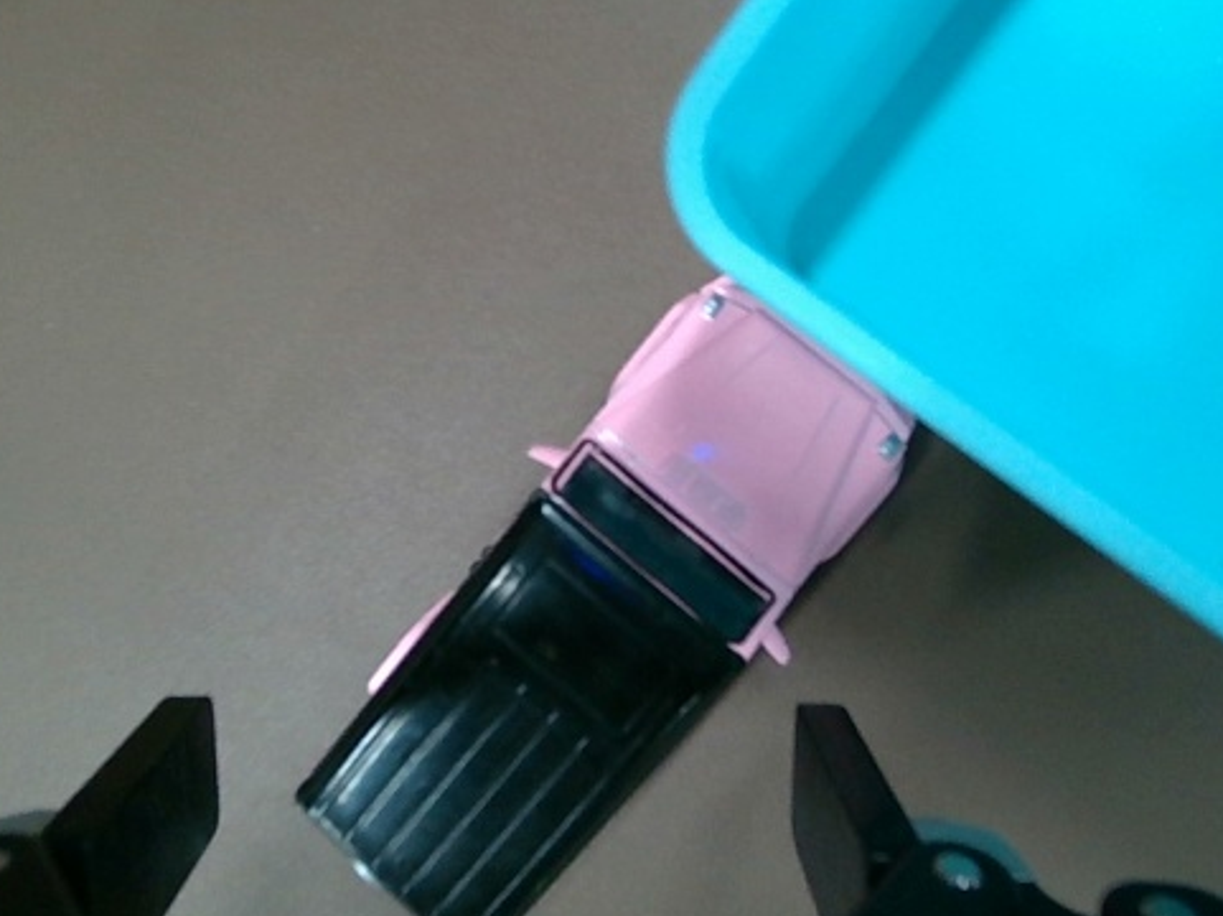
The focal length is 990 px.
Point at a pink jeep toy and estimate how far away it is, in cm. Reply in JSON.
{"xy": [738, 451], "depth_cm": 15.9}
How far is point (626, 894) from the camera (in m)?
0.20
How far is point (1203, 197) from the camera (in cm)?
17.5
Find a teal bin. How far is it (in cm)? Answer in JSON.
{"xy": [1033, 131], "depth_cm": 18.0}
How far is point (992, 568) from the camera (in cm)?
18.2
